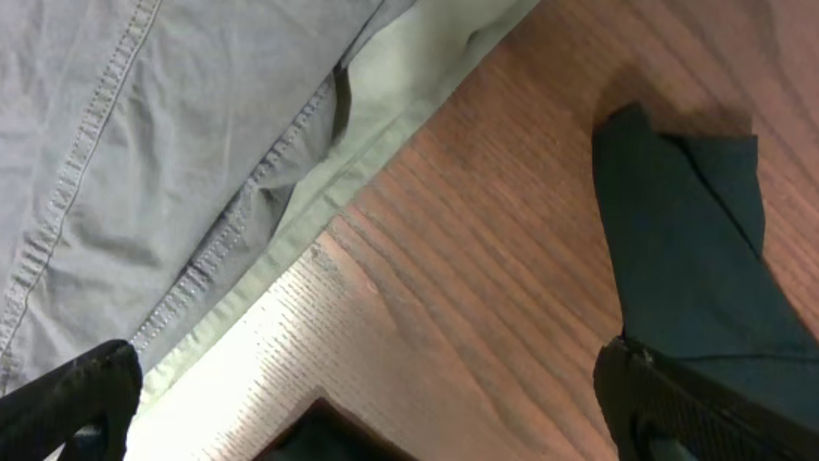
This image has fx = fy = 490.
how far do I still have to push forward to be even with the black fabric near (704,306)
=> 0.126 meters.
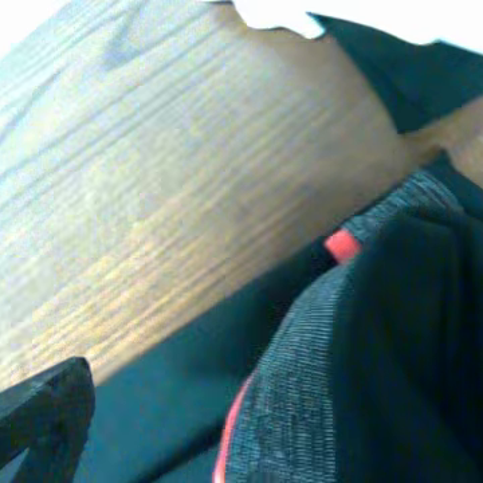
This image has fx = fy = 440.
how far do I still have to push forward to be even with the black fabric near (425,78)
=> 0.125 meters.
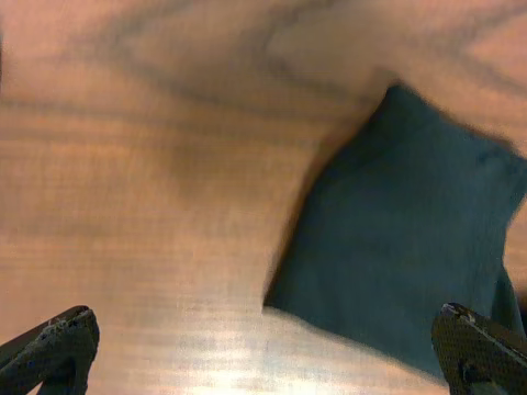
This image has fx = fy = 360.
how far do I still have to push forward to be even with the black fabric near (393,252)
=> 0.095 meters.
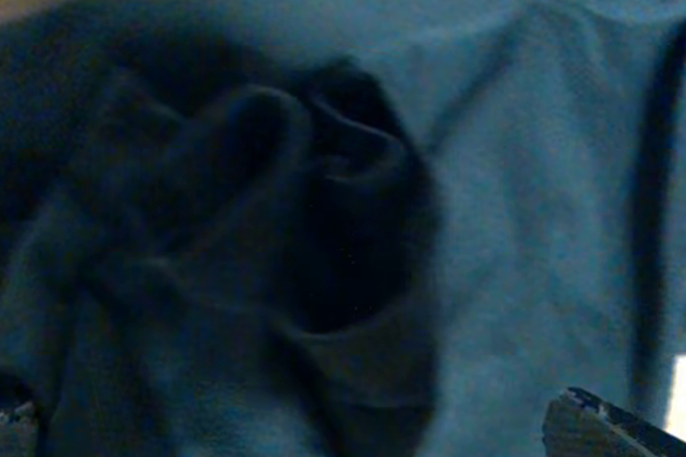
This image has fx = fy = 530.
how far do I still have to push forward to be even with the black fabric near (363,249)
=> 0.062 meters.
